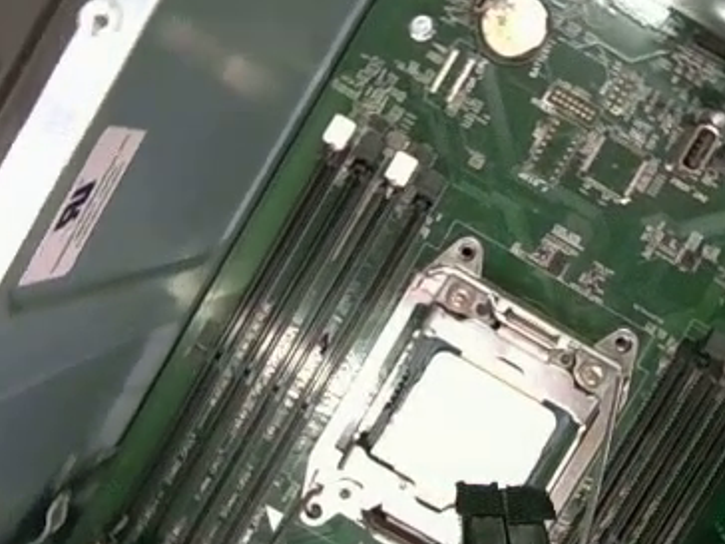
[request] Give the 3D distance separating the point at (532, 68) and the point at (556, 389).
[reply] Straight line: 9.9cm.
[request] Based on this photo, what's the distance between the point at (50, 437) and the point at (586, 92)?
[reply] Best guess: 17.6cm.
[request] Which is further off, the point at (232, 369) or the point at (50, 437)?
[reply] It would be the point at (232, 369).
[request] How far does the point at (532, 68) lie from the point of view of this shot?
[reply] 23.5cm or so.
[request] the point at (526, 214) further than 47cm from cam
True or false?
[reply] false
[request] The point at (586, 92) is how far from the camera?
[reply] Maybe 23.4cm.
